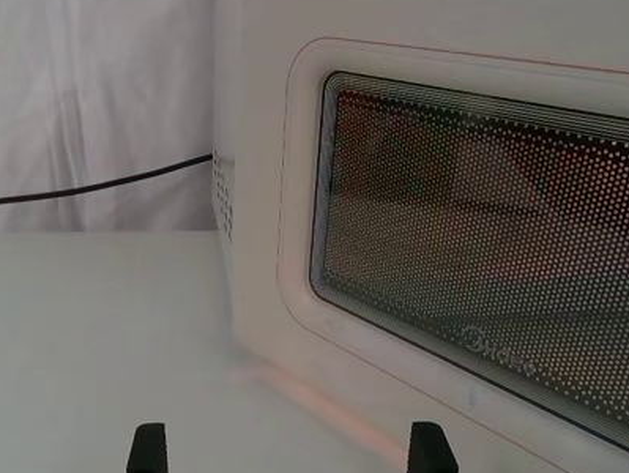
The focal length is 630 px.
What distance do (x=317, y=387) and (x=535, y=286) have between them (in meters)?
0.154

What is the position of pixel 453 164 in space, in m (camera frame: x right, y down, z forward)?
(0.063, -0.033, 0.292)

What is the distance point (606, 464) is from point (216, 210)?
0.446 m

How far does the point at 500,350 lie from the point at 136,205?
0.464 m

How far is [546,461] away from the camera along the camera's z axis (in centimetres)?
28.9

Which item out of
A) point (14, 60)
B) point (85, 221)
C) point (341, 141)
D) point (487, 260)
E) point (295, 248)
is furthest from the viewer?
point (85, 221)

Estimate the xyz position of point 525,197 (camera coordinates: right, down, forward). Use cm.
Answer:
(8.9, -1.7, 27.5)

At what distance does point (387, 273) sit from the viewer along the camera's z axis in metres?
0.331

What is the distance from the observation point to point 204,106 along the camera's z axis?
0.644 metres

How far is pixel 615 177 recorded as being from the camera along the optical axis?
24.9 centimetres

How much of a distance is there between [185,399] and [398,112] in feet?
0.729

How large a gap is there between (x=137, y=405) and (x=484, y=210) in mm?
239

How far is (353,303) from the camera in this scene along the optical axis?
34.9 centimetres

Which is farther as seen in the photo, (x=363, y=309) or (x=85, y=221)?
(x=85, y=221)

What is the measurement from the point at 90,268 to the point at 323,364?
270 mm

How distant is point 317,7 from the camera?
309mm

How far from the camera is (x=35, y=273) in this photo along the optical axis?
524 mm

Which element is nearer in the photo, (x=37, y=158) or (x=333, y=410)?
(x=333, y=410)

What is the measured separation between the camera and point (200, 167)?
2.183 ft

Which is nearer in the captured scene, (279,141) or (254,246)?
(279,141)

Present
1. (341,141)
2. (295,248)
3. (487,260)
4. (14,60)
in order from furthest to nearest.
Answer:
1. (14,60)
2. (295,248)
3. (341,141)
4. (487,260)

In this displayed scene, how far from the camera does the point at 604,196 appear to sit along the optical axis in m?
0.254

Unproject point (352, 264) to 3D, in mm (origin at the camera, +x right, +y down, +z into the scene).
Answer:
(20, 15, 343)
